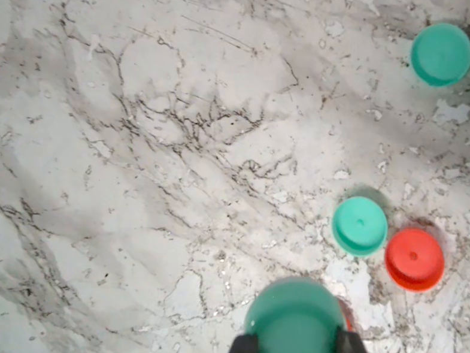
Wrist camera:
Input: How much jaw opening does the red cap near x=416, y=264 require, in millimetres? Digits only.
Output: 26
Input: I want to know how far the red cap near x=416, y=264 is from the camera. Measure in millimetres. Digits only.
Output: 191
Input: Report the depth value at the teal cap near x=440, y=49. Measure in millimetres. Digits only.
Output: 186
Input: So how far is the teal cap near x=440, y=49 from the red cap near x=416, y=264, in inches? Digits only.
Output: 3.7
